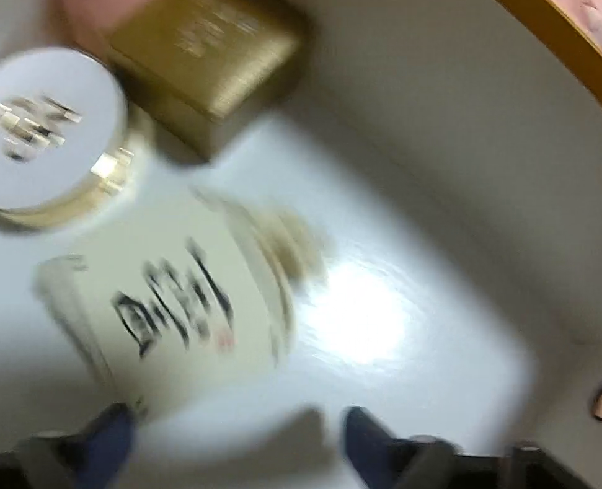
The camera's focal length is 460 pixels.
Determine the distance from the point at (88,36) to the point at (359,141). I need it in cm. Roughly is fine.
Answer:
My estimate is 12 cm.
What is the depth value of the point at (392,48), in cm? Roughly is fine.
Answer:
15 cm, roughly.
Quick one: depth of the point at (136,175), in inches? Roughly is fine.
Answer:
Looks like 7 in.
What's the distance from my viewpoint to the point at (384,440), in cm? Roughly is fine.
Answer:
That's 10 cm.
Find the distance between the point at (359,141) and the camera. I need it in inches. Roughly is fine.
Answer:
Its depth is about 8 in.
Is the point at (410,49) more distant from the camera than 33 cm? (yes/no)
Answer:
No
